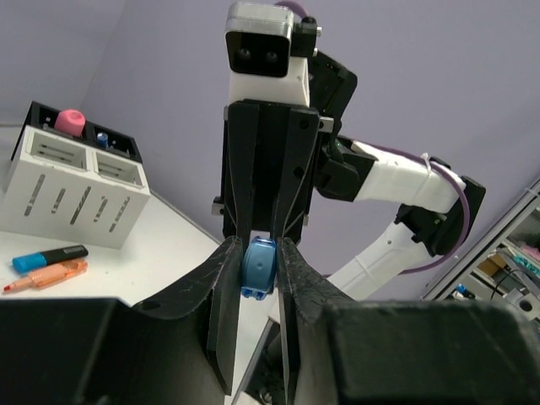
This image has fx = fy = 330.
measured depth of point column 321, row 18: 27.7 inches.
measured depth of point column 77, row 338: 1.3 inches.
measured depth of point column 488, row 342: 1.3 inches.
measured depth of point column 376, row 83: 27.9 inches.
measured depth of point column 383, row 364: 1.2 inches.
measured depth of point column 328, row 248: 32.3 inches.
